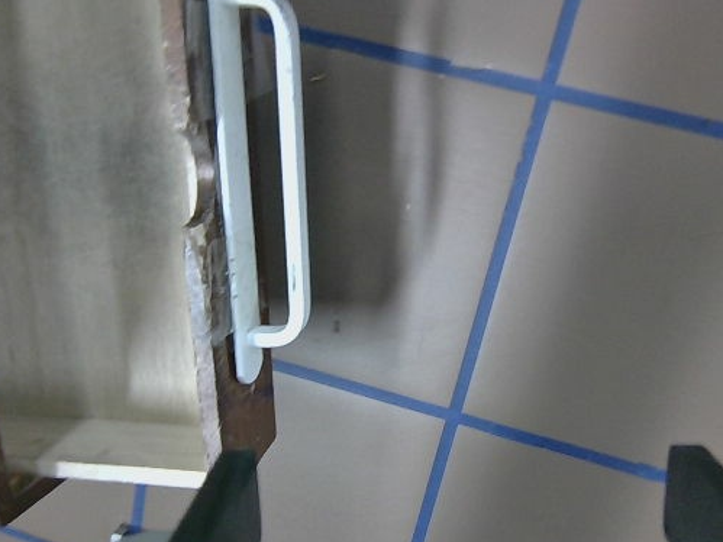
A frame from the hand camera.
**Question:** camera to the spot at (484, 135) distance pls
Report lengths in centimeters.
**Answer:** approximately 44.0 cm

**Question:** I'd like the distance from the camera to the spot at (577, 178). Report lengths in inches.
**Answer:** approximately 17.0 in

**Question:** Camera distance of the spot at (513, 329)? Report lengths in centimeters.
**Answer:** approximately 46.7 cm

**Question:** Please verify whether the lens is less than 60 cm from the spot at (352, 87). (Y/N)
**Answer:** Y

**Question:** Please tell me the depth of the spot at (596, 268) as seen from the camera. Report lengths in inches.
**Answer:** approximately 17.4 in

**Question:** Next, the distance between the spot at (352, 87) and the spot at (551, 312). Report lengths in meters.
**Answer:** approximately 0.201 m

